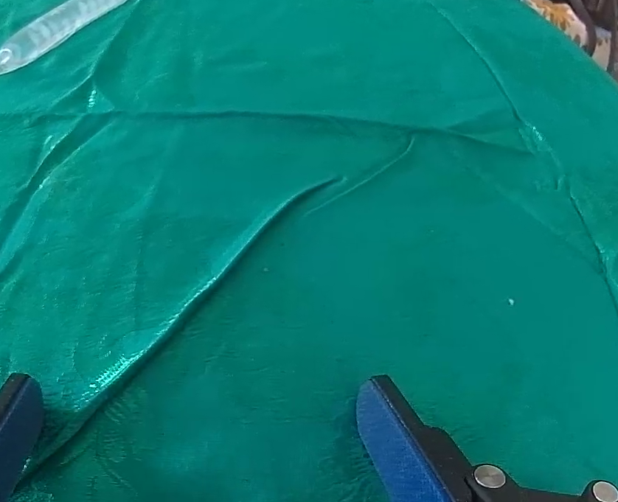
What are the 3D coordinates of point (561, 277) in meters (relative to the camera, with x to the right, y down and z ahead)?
(0.106, 0.010, 0.167)

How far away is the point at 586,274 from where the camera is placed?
17.2 centimetres

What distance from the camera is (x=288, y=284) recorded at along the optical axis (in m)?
0.141

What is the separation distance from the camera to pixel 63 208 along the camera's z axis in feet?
0.470

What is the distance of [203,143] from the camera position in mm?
177

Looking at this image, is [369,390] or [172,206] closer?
[369,390]

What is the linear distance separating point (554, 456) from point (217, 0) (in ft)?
1.055

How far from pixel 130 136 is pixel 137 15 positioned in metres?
0.139

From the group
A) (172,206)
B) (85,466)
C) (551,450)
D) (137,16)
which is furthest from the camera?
(137,16)

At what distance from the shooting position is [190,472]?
3.93 inches

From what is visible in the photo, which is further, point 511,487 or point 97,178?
point 97,178

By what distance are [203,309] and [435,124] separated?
15.2 centimetres

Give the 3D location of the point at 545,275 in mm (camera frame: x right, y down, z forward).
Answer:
(96, 9, 166)

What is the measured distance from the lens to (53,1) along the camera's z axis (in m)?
0.269

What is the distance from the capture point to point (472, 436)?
4.72 inches

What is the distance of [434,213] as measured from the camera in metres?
0.174

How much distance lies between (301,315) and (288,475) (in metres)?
0.047

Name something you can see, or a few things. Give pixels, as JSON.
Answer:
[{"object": "long clear tube-shaped packet", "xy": [60, 26]}]
